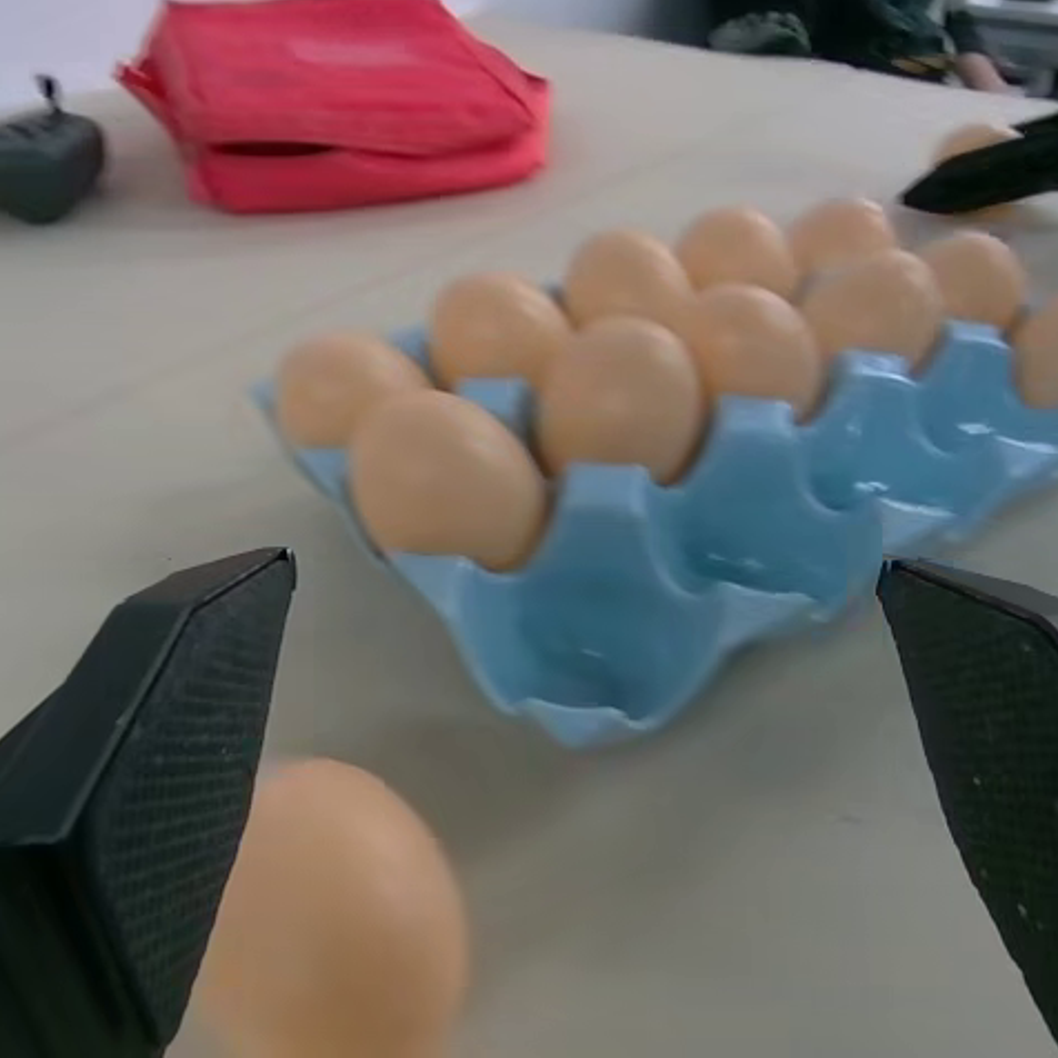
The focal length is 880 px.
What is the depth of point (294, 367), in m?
0.215
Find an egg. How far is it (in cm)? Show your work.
Location: (445, 481)
Edges: (349, 459), (546, 495)
Span in the image = √((546 - 349)² + (495 - 459)²) = 200 px
Physical span ≈ 4.3 cm
Depth = focal length × physical span / span in the image = 880 × 4.3 / 200 = 18.9 cm
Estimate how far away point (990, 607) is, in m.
0.080
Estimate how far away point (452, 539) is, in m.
0.184
